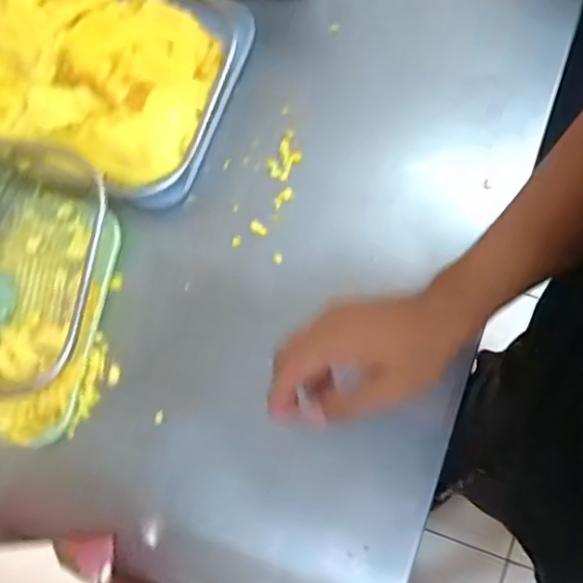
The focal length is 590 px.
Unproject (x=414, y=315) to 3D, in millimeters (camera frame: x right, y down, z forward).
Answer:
(87, 18, 408)

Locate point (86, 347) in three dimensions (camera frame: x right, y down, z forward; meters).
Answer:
(-0.174, 0.050, 0.535)

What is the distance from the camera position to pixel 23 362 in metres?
0.518

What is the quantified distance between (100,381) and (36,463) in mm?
85

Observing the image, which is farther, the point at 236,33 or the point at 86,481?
the point at 236,33

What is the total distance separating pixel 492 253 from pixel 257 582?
327 millimetres

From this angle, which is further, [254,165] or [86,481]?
[254,165]

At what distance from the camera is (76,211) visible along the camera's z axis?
1.844ft

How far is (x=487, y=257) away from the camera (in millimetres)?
389

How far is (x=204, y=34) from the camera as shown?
0.567m

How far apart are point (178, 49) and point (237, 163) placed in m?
0.107

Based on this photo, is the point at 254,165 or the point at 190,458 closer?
the point at 190,458

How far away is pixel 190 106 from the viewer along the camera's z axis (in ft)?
1.843

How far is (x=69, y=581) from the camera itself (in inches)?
15.43

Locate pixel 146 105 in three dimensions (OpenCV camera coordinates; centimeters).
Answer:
(-12.3, -16.1, 54.9)

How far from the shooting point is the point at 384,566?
18.64 inches

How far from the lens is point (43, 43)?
53.9 centimetres

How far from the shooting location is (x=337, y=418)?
39.8 centimetres

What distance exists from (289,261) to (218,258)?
0.066m

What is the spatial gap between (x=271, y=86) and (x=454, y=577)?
3.381ft

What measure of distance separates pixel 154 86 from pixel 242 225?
0.140m
